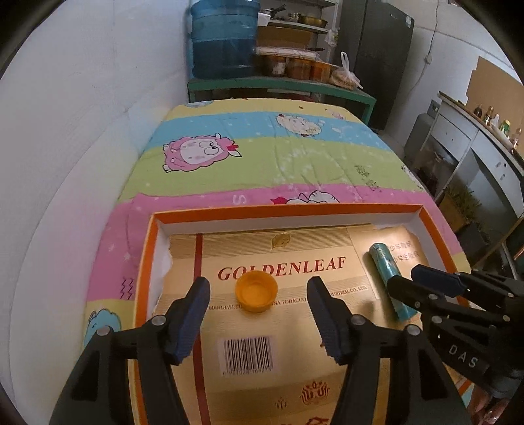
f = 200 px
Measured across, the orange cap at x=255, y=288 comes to 3 centimetres.
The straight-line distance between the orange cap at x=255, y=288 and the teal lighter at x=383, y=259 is 12 centimetres.
